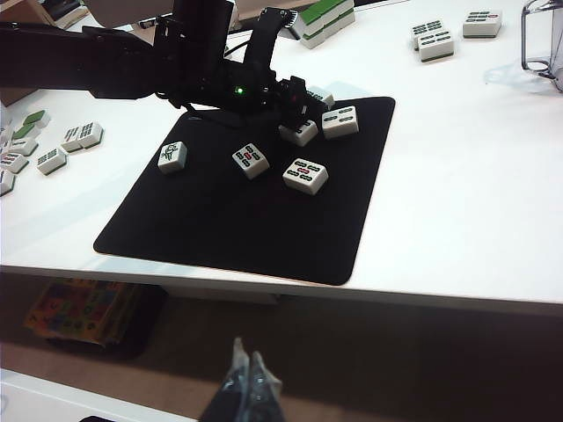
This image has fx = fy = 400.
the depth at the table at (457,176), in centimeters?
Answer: 42.5 centimeters.
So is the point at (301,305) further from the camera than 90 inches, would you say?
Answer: No.
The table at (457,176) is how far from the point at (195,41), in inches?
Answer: 12.1 inches.
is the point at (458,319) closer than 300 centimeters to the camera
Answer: Yes.
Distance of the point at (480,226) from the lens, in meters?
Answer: 0.380 meters.
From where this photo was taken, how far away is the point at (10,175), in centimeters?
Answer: 74.1 centimeters.
